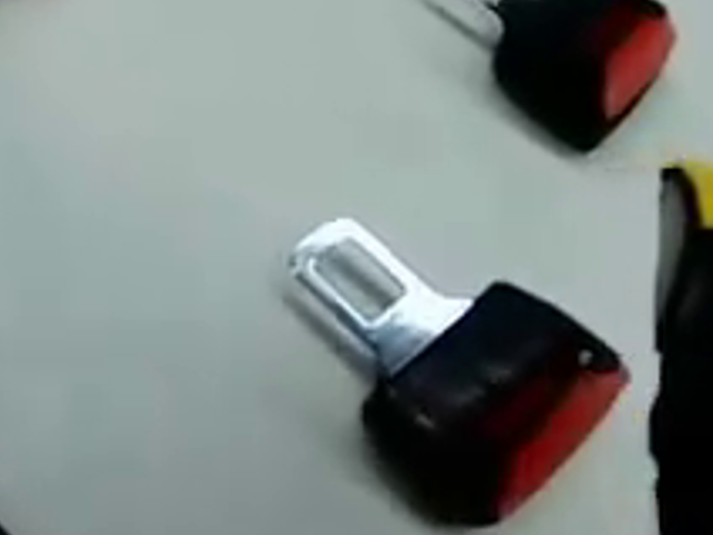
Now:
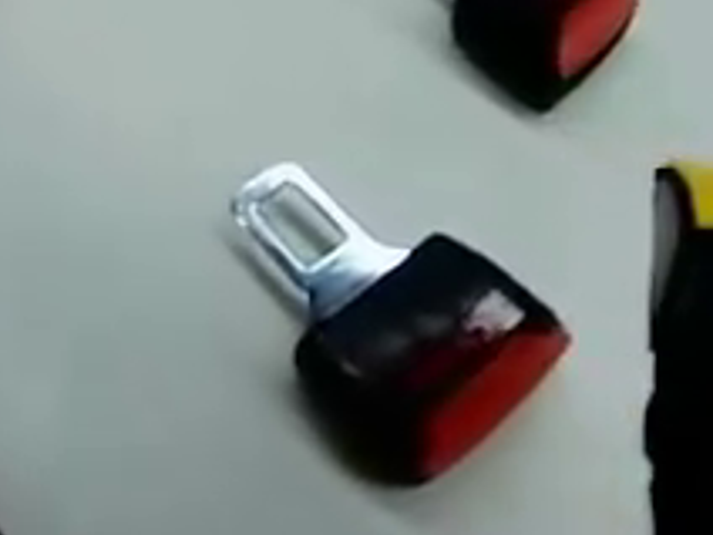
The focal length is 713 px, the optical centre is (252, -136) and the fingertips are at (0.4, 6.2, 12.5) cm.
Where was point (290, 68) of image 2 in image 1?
[334, 118]
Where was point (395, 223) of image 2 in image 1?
[453, 273]
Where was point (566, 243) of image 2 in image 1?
[616, 281]
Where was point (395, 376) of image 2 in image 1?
[468, 425]
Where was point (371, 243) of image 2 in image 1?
[432, 295]
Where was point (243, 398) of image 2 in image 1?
[305, 452]
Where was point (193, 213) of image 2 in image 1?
[242, 270]
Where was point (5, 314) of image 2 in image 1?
[50, 376]
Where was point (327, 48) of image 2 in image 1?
[369, 96]
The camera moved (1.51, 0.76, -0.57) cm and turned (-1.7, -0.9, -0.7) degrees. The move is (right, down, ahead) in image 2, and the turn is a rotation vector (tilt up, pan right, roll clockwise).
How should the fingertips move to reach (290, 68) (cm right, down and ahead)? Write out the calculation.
Same point in image 1: (334, 118)
Lens distortion: small
Without the rotation = (334, 118) rotated by (1.7, 0.9, 0.7) degrees = (342, 96)
Disparity in x = 342 - 290 = 52 px
Pixels from centre = 342 - 252 = 90 px
Depth = (focal length * move right - pixels from centre * move ahead) / disparity = (713 * 1.51 - 90 * (-0.57)) / 52 = (1076.63 - (-51.3)) / 52 = 1127.93 / 52 = 21.7 cm
Right of the camera ≈ 1.2 cm
Down from the camera ≈ 6.4 cm
From the fingertips = (right, down, depth) - fingertips = (1.2, 6.4, 21.7) - (0.4, 6.2, 12.5) = (0.8, 0.2, 9.2) cm
Would closing now pinch that exact spot? no
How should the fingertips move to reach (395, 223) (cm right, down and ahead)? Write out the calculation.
Same point in image 1: (453, 273)
Lens distortion: too large to triangulate
Estimated depth ≈ 16.9 cm
Right of the camera ≈ 3.8 cm
Down from the camera ≈ 9.5 cm
From the fingertips = (right, down, depth) - fingertips = (3.8, 9.5, 16.9) - (0.4, 6.2, 12.5) = (3.4, 3.3, 4.4) cm
Would closing now pinch that exact spot? no
